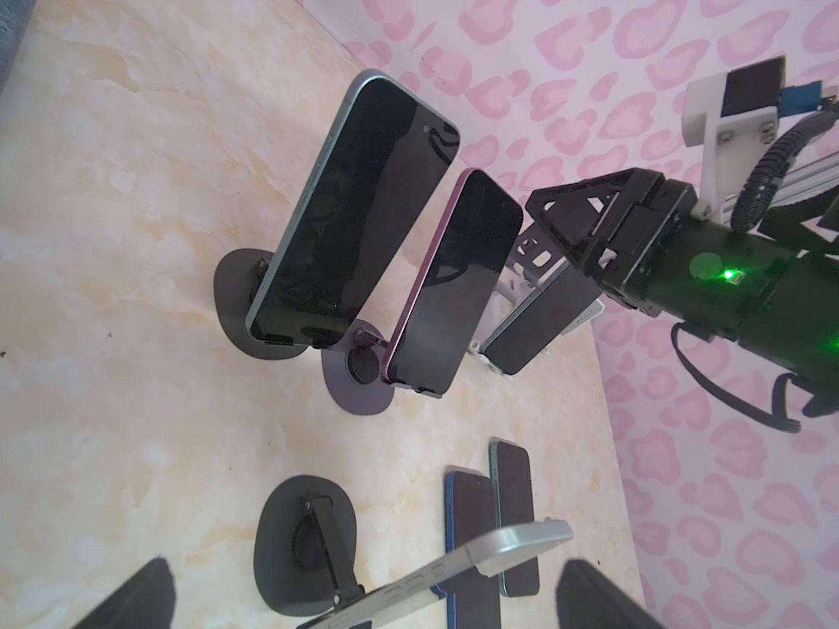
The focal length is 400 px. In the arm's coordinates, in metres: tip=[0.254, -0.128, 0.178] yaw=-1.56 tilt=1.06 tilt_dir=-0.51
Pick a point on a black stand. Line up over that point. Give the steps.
Black stand: at (297, 554)
Spot straight below the gripper: (144, 558)
Offset right in the picture: about 0.091 m
Offset up in the picture: about -0.001 m
Picture right, in the arm's axes = (cos(yaw), sin(yaw)) = (cos(-1.56), sin(-1.56)) = (0.011, -1.000)
Picture up, in the arm's axes = (-sin(yaw), cos(yaw)) = (1.000, 0.011)
Move = offset right * picture right + offset up * picture up = 0.091 * (0.011, -1.000) + (-0.001) * (1.000, 0.011) = (0.000, -0.091) m
Target = tip + move = (0.254, -0.128) + (0.000, -0.091) = (0.254, -0.219) m
Length of the move = sqrt(0.000^2 + (-0.091)^2) = 0.091 m
Lined up already (within 0.02 m)? 0.091 >= 0.02, so no
